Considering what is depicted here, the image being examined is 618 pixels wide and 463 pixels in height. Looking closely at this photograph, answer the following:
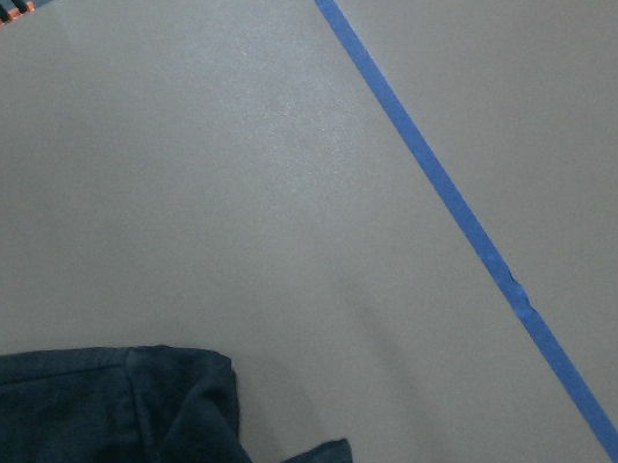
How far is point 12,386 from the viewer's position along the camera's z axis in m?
0.260

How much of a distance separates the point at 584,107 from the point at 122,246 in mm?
259

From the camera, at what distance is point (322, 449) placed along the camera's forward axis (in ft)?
0.597

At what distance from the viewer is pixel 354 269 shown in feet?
0.901

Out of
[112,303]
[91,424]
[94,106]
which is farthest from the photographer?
[94,106]

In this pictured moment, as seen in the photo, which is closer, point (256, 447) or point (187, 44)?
point (256, 447)

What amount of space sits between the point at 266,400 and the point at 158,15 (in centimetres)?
22.8

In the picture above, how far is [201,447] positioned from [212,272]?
0.084 metres

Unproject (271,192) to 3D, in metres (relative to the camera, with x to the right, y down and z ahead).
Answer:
(-0.020, -0.021, 0.287)

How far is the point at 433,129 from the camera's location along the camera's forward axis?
292 millimetres

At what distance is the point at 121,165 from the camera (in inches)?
11.60

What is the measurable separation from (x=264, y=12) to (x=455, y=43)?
0.112 meters

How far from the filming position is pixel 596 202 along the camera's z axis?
27.8cm

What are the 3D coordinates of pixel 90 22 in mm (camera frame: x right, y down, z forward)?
(-129, -123, 319)

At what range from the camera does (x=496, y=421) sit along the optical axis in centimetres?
25.4

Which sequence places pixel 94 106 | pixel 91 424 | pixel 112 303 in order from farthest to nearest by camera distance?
pixel 94 106, pixel 112 303, pixel 91 424

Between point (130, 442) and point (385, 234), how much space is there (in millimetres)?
158

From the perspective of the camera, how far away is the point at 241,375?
264 millimetres

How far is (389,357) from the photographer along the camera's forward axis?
0.263m

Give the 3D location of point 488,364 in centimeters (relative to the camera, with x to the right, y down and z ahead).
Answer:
(8.8, 6.5, 26.1)

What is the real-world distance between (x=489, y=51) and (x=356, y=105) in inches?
3.23

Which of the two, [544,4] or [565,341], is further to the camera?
[544,4]
